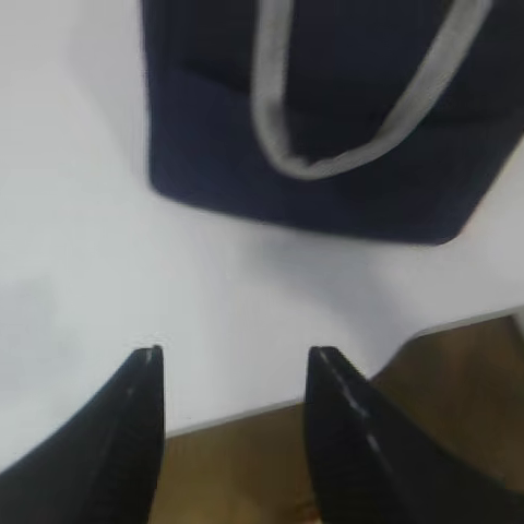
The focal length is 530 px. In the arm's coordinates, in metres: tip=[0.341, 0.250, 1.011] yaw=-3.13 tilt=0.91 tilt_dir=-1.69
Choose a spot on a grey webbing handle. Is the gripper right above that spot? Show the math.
Grey webbing handle: pixel (442, 64)
Where the gripper would land: (182, 478)
Gap right in the picture ≈ 0.081 m
Gap up in the picture ≈ 0.130 m
Picture right, in the arm's axes = (cos(yaw), sin(yaw)) = (cos(-3.13), sin(-3.13)) = (-1.000, -0.012)
Picture up, in the arm's axes = (-sin(yaw), cos(yaw)) = (0.012, -1.000)
Move = gap right × picture right + gap up × picture up = 0.081 × (-1.000, -0.012) + 0.130 × (0.012, -1.000) = (-0.079, -0.131) m
Goal = tip + move = (0.341, 0.250) + (-0.079, -0.131) = (0.262, 0.119) m
Length of the move = √((-0.079)² + (-0.131)²) = 0.153 m
Lined up (within 0.02 m)? 0.153 ≥ 0.02, so no
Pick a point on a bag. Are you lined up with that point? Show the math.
Bag: pixel (343, 117)
Where the gripper would land: (182, 478)
Gap right in the picture ≈ 0.054 m
Gap up in the picture ≈ 0.132 m
Picture right, in the arm's axes = (cos(yaw), sin(yaw)) = (cos(-3.13), sin(-3.13)) = (-1.000, -0.012)
Picture up, in the arm's axes = (-sin(yaw), cos(yaw)) = (0.012, -1.000)
Move = gap right × picture right + gap up × picture up = 0.054 × (-1.000, -0.012) + 0.132 × (0.012, -1.000) = (-0.052, -0.133) m
Goal = tip + move = (0.341, 0.250) + (-0.052, -0.133) = (0.289, 0.117) m
Length of the move = √((-0.052)² + (-0.133)²) = 0.143 m
Lined up (within 0.02 m)? 0.143 ≥ 0.02, so no
